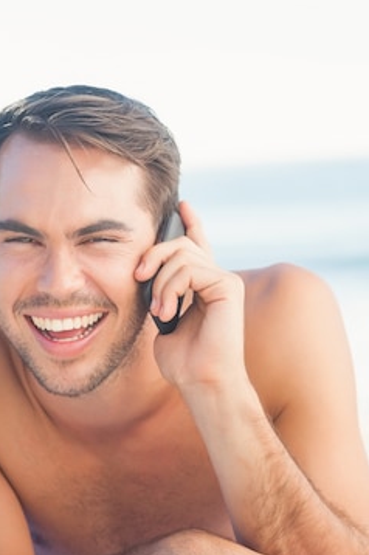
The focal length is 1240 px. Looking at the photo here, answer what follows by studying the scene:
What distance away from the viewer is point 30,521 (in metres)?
3.53

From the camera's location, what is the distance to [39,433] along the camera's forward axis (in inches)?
134

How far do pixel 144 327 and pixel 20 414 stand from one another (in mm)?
426

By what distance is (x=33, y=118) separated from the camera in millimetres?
3146

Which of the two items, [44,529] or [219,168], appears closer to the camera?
[44,529]

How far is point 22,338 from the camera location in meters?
3.12

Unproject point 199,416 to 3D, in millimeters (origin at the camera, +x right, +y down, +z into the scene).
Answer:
(36, 338, 3009)

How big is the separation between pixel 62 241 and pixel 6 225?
0.15 m

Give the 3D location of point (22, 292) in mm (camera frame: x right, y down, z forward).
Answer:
(-400, 36, 3051)

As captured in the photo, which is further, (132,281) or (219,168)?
(219,168)

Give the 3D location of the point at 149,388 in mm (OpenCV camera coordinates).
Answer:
(-96, 306, 3407)

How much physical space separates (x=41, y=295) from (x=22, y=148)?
15.9 inches

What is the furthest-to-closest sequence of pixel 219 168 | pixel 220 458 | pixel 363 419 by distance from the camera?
pixel 219 168
pixel 363 419
pixel 220 458

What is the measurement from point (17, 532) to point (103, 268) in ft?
2.37

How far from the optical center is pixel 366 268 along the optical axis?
1913 centimetres

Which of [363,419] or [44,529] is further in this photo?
[363,419]

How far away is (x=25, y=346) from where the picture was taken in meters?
3.13

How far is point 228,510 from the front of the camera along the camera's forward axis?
10.3 ft

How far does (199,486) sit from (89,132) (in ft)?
3.43

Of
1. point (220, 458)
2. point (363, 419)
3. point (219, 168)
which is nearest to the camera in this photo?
point (220, 458)

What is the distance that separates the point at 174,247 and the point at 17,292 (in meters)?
0.41

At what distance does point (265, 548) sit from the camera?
2.96m

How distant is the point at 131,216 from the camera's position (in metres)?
3.10
